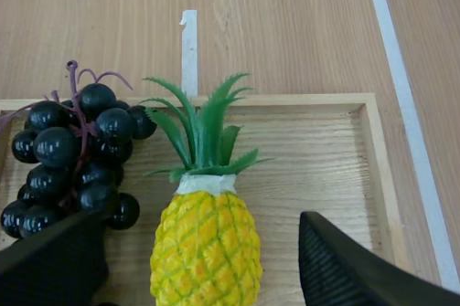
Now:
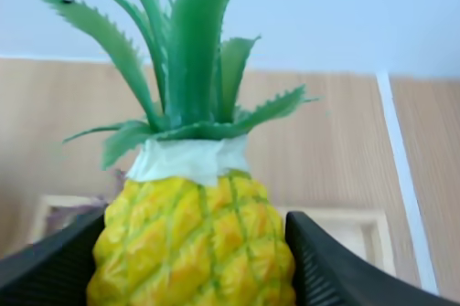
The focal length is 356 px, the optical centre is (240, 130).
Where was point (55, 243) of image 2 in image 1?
on the gripper
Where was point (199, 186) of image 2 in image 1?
moved
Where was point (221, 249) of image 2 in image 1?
moved
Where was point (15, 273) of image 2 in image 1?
on the gripper
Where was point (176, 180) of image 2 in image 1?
moved
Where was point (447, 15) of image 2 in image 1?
out of view
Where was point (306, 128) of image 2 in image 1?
[284, 14]
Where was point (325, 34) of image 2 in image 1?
out of view
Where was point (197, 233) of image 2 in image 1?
moved
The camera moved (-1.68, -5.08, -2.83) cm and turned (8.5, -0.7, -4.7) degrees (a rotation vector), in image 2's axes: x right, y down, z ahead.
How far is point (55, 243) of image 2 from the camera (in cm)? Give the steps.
Match in image 1: it moves with the camera, so can't triangulate
Estimated depth ≈ 9.2 cm
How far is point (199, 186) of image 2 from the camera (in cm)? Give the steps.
Match in image 1: it moved, so can't triangulate
Estimated depth ≈ 9.8 cm
